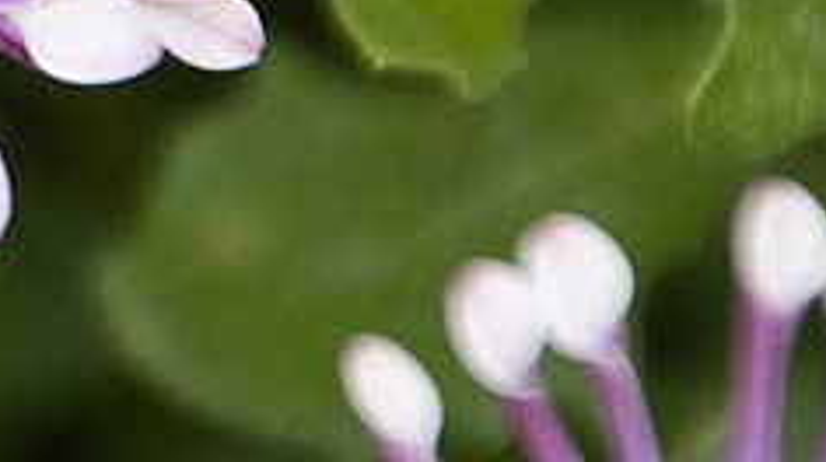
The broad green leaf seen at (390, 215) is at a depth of 271 millimeters.
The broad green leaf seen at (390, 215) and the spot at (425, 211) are 2 millimeters apart.
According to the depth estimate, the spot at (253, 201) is 270 millimeters from the camera.
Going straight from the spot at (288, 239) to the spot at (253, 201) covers 3 millimeters.
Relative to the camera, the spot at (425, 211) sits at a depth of 271 millimeters.
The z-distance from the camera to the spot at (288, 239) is 269 millimeters.
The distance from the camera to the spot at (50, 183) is 292 millimeters.
